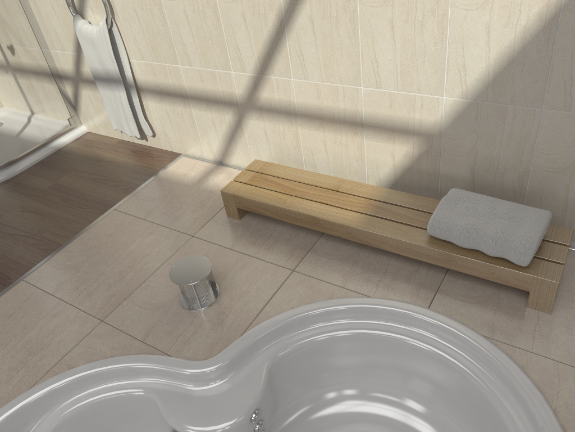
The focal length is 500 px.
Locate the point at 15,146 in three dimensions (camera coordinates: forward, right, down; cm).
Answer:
(272, -148, -38)

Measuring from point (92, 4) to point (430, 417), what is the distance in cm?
228

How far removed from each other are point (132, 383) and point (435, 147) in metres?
1.32

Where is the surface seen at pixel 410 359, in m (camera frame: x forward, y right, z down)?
(1.64, 0.40, 0.47)

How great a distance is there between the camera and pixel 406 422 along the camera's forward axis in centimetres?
173

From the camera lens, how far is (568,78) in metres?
1.44

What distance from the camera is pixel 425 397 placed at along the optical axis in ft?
5.61

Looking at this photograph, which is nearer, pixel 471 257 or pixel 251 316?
pixel 471 257

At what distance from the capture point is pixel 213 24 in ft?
6.64

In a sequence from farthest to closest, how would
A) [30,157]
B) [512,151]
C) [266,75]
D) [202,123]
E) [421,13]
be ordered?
[30,157] → [202,123] → [266,75] → [512,151] → [421,13]

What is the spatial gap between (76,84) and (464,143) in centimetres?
216

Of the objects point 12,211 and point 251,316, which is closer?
point 251,316

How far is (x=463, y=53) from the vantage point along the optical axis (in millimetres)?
1555

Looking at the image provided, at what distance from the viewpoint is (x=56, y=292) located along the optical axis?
6.33 feet

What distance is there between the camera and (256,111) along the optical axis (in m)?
2.18

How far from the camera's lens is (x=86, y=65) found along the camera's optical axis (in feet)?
8.71

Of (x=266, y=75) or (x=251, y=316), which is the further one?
(x=266, y=75)

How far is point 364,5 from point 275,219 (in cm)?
90

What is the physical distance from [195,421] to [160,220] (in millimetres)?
983

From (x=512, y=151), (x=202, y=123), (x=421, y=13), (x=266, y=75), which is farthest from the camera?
(x=202, y=123)

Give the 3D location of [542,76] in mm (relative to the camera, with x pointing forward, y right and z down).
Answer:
(1471, 754, -412)

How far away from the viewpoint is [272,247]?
1963 millimetres

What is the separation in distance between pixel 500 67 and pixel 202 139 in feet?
4.76
